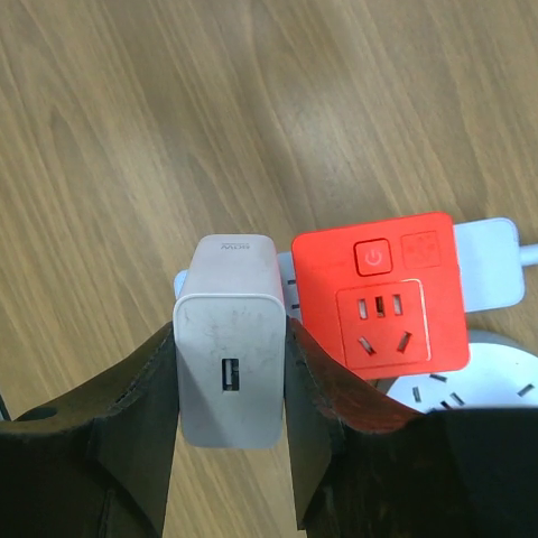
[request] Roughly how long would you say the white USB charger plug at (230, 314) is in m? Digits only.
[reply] 0.072
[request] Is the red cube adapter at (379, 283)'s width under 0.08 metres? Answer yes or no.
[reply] Yes
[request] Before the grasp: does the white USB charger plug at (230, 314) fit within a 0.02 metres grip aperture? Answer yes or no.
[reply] No
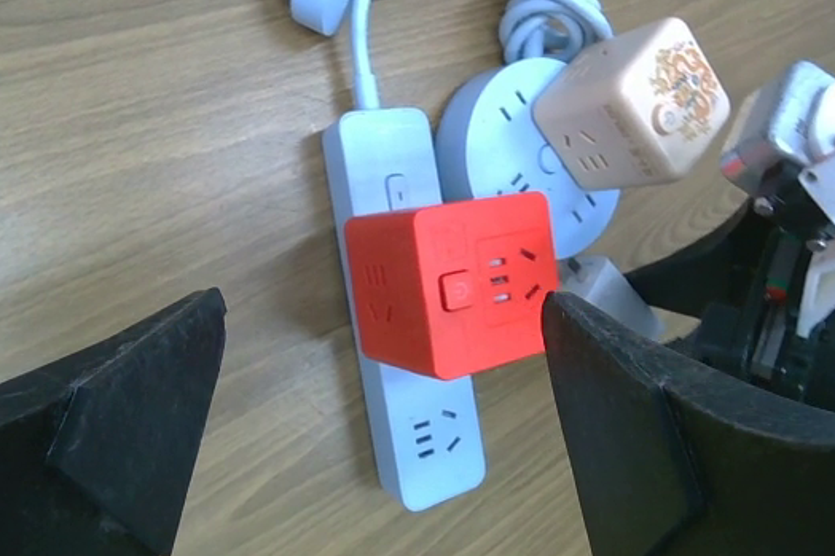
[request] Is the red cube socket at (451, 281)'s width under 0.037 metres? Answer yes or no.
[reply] No
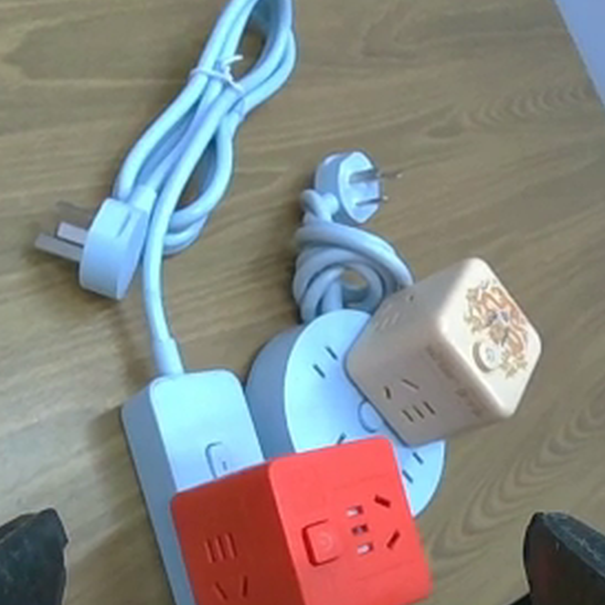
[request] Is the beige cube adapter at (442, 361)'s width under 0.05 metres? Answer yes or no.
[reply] No
